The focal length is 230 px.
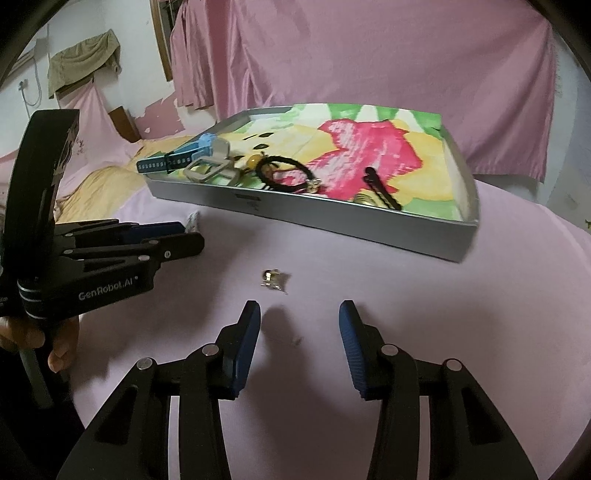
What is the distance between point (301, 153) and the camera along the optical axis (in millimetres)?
259

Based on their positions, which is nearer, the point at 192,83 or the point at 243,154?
the point at 243,154

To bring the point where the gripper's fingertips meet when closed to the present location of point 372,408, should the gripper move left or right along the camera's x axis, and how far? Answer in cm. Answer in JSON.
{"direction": "right", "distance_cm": 3.6}

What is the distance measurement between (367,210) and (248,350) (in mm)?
102

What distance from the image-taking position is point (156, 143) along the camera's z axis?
159.1cm

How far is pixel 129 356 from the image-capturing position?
4.53 inches

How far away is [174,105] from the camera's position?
1.346 metres

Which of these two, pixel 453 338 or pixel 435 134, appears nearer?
pixel 453 338

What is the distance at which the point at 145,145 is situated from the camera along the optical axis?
1.637 m

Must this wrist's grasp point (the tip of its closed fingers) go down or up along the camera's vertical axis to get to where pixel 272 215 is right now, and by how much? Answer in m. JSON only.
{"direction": "up", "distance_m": 0.063}

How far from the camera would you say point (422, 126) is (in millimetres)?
253

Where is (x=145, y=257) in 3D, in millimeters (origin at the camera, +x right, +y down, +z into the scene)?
(-86, 5, 108)

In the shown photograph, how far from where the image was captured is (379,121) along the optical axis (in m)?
0.279

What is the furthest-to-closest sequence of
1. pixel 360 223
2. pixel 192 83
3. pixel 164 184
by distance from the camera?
1. pixel 192 83
2. pixel 164 184
3. pixel 360 223

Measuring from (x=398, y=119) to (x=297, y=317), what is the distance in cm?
30.6

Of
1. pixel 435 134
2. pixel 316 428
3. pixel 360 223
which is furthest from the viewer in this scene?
pixel 435 134

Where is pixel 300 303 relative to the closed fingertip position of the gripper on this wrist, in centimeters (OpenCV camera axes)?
(0.1, -0.4, 0.5)

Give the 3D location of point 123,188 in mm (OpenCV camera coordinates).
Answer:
(-999, -350, 986)

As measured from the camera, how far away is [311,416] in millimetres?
90

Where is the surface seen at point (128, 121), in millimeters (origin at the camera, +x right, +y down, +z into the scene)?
(-1777, -1348, 1608)

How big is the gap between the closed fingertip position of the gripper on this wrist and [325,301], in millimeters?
17

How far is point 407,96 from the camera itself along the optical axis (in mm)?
652

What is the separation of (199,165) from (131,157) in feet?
6.751

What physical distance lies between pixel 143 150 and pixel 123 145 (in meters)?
0.341

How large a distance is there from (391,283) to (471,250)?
0.258 feet

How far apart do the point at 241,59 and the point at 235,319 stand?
42.24 inches

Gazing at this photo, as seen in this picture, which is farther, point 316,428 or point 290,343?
point 290,343
